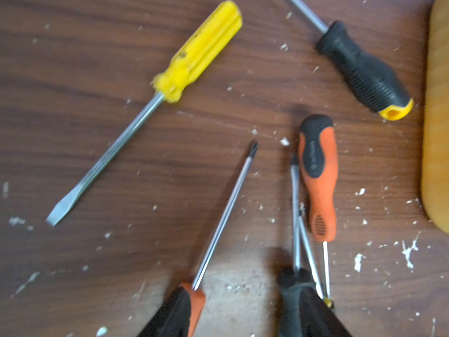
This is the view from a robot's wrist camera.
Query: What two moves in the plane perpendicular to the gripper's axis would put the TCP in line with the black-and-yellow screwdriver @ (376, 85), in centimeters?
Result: 10 cm right, then 7 cm up
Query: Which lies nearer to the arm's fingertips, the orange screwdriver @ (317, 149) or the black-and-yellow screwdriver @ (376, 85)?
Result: The orange screwdriver
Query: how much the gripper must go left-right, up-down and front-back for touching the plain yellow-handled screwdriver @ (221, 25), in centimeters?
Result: 1 cm left, then 10 cm up, then 9 cm forward
